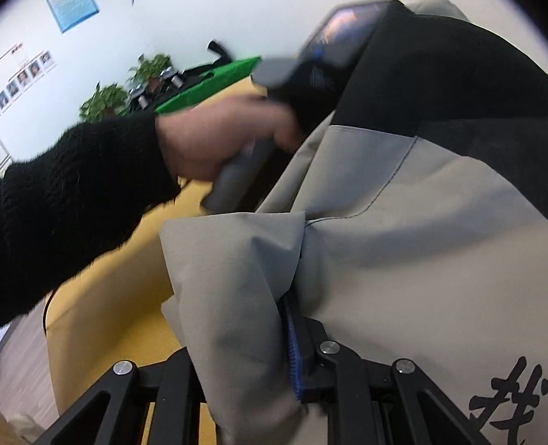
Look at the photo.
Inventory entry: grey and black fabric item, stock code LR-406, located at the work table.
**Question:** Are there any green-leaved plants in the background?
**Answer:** Yes, there are.

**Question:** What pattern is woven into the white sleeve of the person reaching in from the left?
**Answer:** The sleeve is black rather than white, and no woven pattern is evident on it.

**Question:** Depth ordering question: the point seen at [211, 83] in front of the spot at [59, 328] relative to the camera? Yes or no?
**Answer:** No

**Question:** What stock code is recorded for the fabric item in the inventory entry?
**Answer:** The recorded stock code is LR-406.

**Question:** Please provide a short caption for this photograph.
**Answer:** Gripper holding a piece of grey fabric

